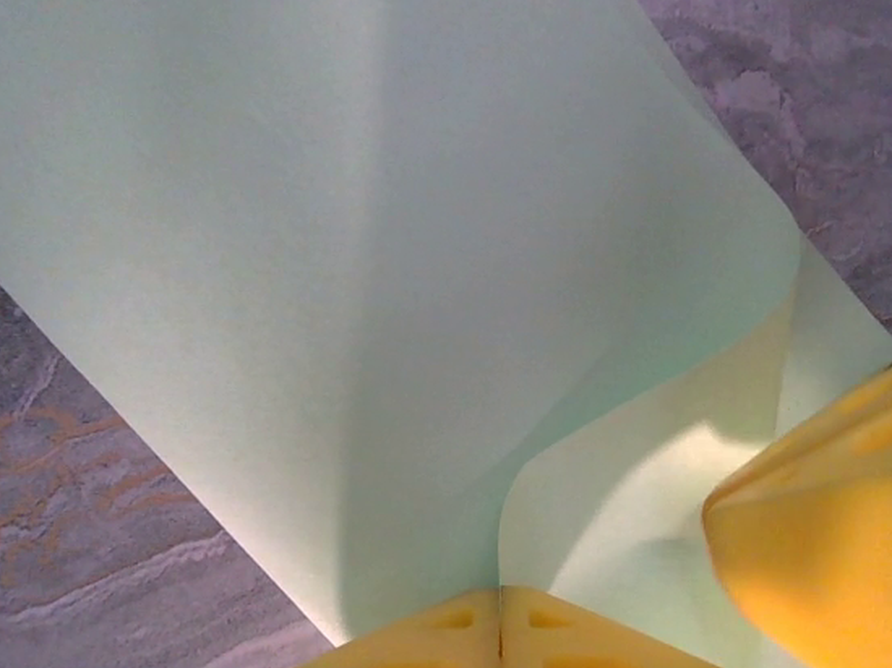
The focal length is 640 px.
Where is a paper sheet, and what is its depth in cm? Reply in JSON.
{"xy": [360, 245], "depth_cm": 9.1}
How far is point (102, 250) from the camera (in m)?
0.083
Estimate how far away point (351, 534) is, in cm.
9.0
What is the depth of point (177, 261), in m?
0.085
